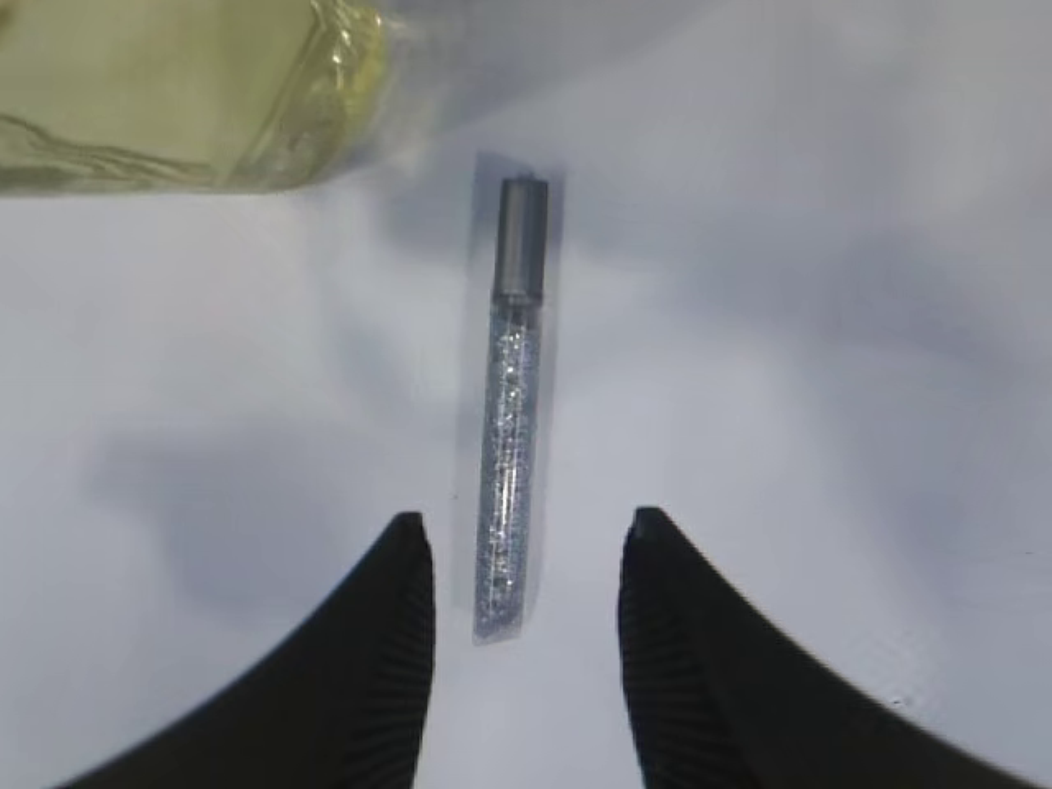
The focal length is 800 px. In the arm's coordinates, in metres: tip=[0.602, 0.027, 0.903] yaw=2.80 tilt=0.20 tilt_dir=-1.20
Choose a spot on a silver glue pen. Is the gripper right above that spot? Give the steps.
Silver glue pen: pixel (513, 373)
Going straight down, the gripper lands at: (565, 350)
Gap right in the image ~ -0.013 m
Gap up in the image ~ -0.003 m
Image right, in the arm's axes = (cos(yaw), sin(yaw)) = (cos(2.80), sin(2.80)) = (-0.942, 0.335)
Image up, in the arm's axes = (-sin(yaw), cos(yaw)) = (-0.335, -0.942)
Move = gap right * image right + gap up * image up = -0.013 * (-0.942, 0.335) + (-0.003) * (-0.335, -0.942) = (0.013, -0.002) m
Target = tip + move = (0.602, 0.027) + (0.013, -0.002) = (0.615, 0.025) m
Length of the move = sqrt(0.013**2 + (-0.002)**2) = 0.013 m
Lined up (within 0.02 m)? 0.013 < 0.02, so yes
